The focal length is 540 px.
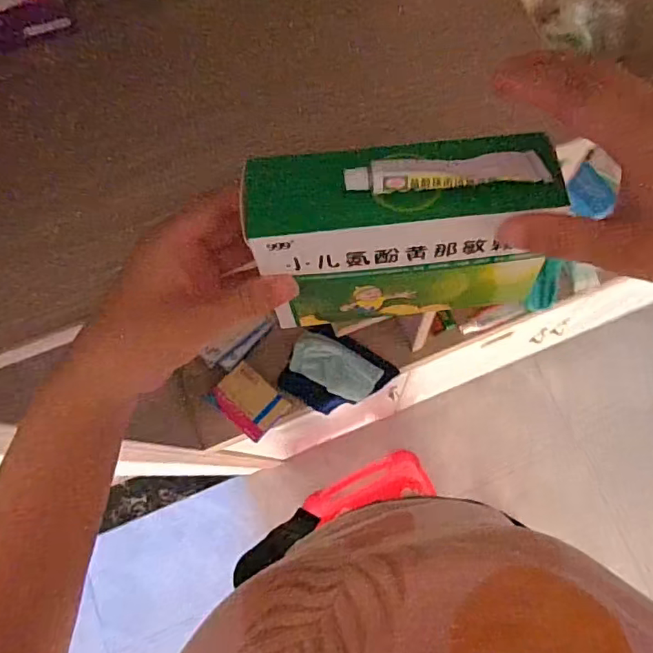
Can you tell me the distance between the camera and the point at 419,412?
1.84 m

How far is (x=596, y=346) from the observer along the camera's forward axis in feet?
5.69

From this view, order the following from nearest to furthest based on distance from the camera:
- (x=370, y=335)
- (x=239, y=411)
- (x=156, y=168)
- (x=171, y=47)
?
(x=171, y=47) < (x=156, y=168) < (x=239, y=411) < (x=370, y=335)

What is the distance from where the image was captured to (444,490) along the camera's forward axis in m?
1.78

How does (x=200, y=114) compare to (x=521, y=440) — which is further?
(x=521, y=440)

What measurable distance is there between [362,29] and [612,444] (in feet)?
5.47

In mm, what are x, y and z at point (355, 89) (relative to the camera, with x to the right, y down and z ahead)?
(31, -236, 528)

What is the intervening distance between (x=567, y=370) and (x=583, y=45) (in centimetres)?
131.8

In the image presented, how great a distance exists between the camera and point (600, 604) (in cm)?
20.5

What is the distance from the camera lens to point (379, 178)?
242 millimetres

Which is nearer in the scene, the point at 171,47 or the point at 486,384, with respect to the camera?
the point at 171,47

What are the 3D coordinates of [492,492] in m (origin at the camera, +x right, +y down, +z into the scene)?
(0.558, 0.553, 1.747)

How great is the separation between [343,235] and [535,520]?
5.794ft

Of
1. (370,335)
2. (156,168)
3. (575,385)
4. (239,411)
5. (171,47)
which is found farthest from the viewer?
(575,385)

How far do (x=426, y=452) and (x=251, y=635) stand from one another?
5.532ft

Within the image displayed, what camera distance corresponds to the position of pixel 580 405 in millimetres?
1743

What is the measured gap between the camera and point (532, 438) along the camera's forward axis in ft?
5.78

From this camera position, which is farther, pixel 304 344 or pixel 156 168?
pixel 304 344

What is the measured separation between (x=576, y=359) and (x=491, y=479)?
0.50m

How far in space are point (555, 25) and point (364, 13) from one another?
0.34m

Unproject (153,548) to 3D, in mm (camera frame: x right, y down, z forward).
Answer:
(-543, 712, 1820)

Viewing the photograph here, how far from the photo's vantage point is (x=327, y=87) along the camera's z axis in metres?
0.53

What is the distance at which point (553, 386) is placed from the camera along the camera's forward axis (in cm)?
176.7
